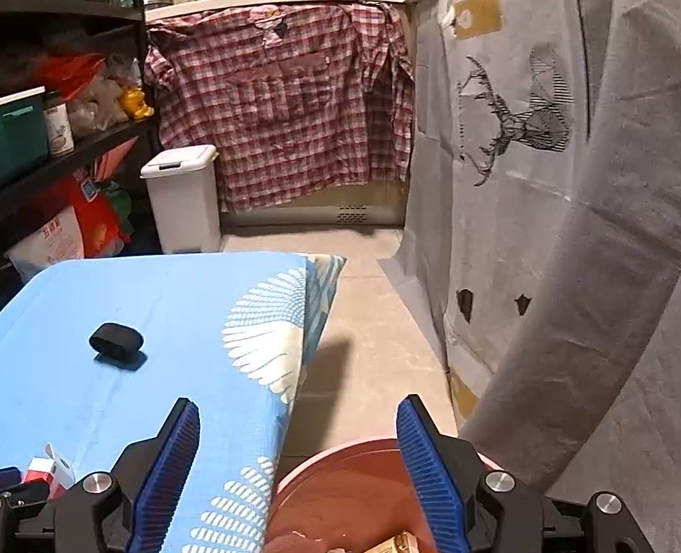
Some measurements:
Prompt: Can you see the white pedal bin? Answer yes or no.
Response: yes

